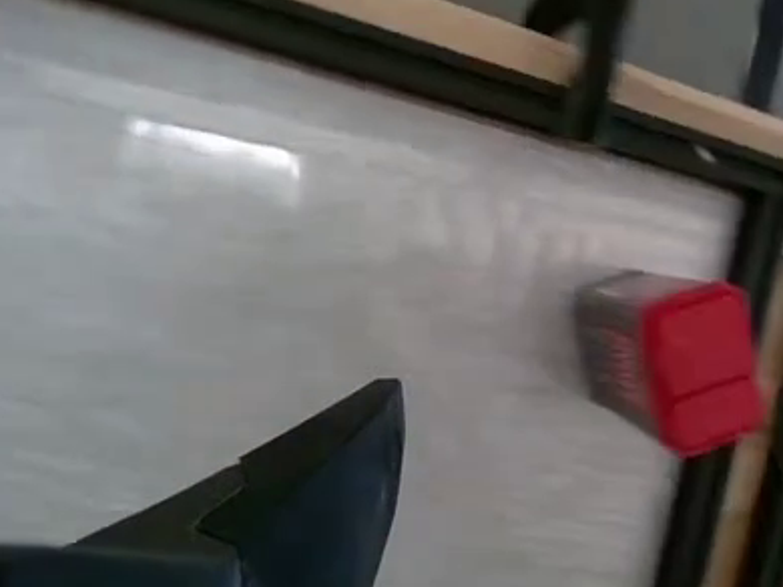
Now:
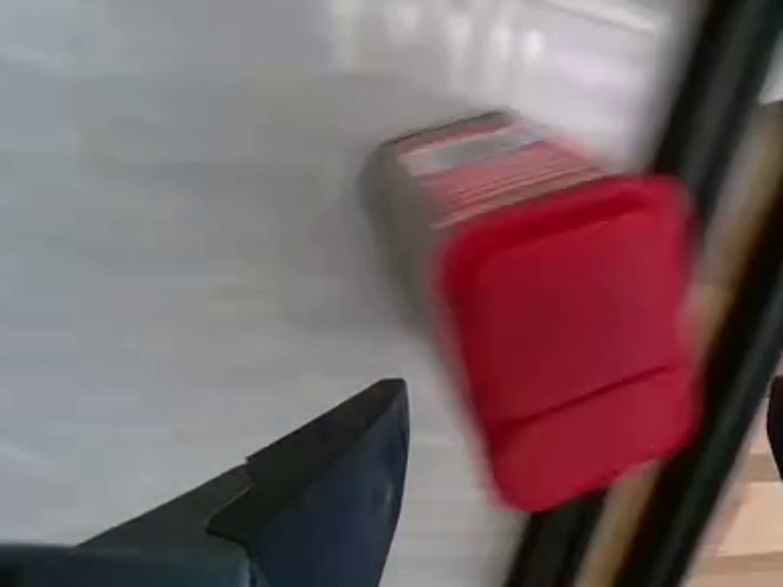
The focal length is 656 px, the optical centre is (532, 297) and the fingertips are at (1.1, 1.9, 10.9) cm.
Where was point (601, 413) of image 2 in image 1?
[718, 388]
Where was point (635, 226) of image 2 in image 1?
[727, 302]
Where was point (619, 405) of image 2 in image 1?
[726, 385]
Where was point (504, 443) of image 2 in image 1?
[672, 408]
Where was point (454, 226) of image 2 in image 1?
[642, 303]
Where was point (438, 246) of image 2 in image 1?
[642, 315]
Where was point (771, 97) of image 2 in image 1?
out of view
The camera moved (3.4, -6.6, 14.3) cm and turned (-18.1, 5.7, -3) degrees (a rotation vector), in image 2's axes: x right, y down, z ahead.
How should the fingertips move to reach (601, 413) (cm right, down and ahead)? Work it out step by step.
In image 1: (718, 388)
Lens distortion: small
Corrected for the turn = (718, 388) rotated by (18.1, -5.7, 3) degrees = (650, 187)
Disparity in y = 187 - 413 = -226 px
Pixels from centre = 187 - 297 = -110 px
Depth = (focal length * move down - pixels from centre * move ahead) / disparity = (656 * (-6.6) - (-110) * 14.3) / (-226) = (-4329.6 - (-1573)) / (-226) = -2756.6 / (-226) = 12.2 cm
Right of the camera = (x - centre x) * depth / focal length = (601 - 532) * 12.2 / 656 = 1.3 cm
Down from the camera = (y - centre y) * depth / focal length = (413 - 297) * 12.2 / 656 = 2.2 cm
From the fingertips = (right, down, depth) - fingertips = (1.3, 2.2, 12.2) - (1.1, 1.9, 10.9) = (0.2, 0.3, 1.3) cm
Would the fingertips close on that exact spot? maybe
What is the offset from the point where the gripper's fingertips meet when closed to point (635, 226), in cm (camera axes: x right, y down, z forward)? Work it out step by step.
In image 1: (727, 302)
Lens distortion: small
Corrected for the turn = (727, 302) rotated by (18.1, -5.7, 3) degrees = (670, 100)
Disparity in y = 100 - 226 = -126 px
Pixels from centre = 100 - 297 = -197 px
Depth = (focal length * move down - pixels from centre * move ahead) / disparity = (656 * (-6.6) - (-197) * 14.3) / (-126) = (-4329.6 - (-2817.1)) / (-126) = -1512.5 / (-126) = 12.0 cm
Right of the camera = (x - centre x) * depth / focal length = (635 - 532) * 12.0 / 656 = 1.9 cm
Down from the camera = (y - centre y) * depth / focal length = (226 - 297) * 12.0 / 656 = -1.3 cm
From the fingertips = (right, down, depth) - fingertips = (1.9, -1.3, 12.0) - (1.1, 1.9, 10.9) = (0.8, -3.2, 1.1) cm
Would the fingertips close on that exact spot? no
